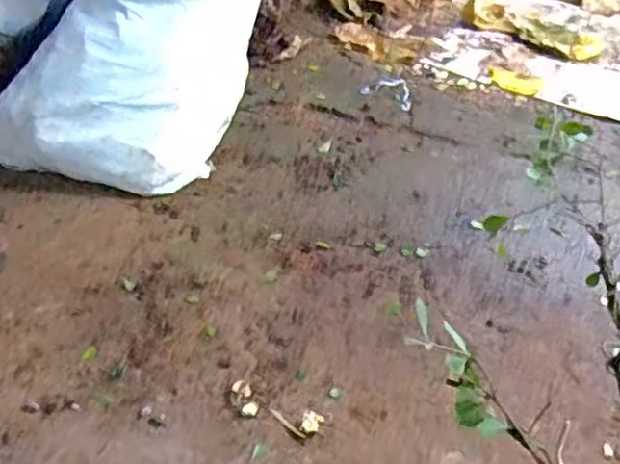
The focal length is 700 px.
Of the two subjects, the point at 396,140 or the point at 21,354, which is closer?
the point at 21,354

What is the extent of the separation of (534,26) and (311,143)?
818mm

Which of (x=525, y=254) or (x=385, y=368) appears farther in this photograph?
(x=525, y=254)

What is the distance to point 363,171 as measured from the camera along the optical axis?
47.36 inches

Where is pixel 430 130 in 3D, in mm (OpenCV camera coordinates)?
(225, -192, 1308)

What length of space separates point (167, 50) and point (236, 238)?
0.36 m

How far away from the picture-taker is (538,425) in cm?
81.8

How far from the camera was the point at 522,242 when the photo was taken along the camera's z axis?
104.7cm

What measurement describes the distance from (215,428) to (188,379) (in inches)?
3.24

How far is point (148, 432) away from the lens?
0.79m

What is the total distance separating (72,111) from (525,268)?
0.74 meters

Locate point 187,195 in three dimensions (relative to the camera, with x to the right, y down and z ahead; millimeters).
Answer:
(-203, -61, 1141)

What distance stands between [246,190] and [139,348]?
1.190 ft

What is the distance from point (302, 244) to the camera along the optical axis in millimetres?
1044

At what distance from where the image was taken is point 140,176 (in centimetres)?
111.8

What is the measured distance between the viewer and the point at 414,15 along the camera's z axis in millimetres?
1810

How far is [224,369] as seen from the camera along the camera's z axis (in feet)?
2.86

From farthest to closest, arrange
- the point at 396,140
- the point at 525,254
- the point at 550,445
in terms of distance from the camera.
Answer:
the point at 396,140
the point at 525,254
the point at 550,445

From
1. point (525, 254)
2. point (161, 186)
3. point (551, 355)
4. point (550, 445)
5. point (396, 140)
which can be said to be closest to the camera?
point (550, 445)

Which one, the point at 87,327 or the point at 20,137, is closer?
the point at 87,327

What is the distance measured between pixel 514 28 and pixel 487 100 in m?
0.44

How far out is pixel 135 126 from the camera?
3.661 feet

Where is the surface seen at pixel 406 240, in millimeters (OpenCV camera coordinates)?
(143, 10, 1053)
